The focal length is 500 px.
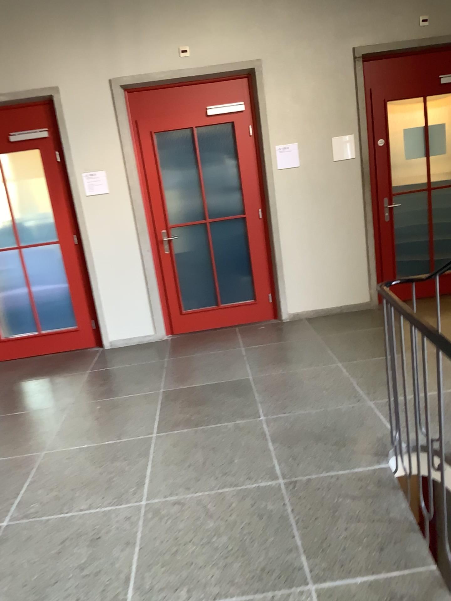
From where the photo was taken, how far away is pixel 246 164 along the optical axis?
4.79m

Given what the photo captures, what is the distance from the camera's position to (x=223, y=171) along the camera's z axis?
190 inches

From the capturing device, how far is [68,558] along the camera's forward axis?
217 centimetres

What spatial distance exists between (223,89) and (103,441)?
3299mm

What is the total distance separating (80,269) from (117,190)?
0.85 meters

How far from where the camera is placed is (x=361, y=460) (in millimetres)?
2588

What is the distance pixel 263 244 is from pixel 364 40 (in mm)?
2065

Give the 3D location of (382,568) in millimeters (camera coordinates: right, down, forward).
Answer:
(593, 1022, 1901)

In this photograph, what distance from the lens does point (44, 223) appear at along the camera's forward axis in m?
4.81

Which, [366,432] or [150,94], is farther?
[150,94]

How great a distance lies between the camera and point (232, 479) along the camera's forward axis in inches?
101

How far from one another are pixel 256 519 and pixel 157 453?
855 millimetres

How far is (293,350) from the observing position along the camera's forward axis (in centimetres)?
431

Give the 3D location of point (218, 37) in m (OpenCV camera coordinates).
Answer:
(-0.07, -2.35, 4.50)

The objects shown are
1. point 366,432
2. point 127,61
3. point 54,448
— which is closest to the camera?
point 366,432

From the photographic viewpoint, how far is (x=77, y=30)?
14.4 feet

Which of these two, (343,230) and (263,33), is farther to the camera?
(343,230)

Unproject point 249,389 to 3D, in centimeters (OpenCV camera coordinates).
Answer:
(16, 66, 362)

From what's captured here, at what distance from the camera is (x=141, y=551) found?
215 cm

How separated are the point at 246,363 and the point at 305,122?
235cm

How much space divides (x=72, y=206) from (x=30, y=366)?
1.56 m

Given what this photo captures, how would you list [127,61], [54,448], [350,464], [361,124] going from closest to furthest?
1. [350,464]
2. [54,448]
3. [127,61]
4. [361,124]
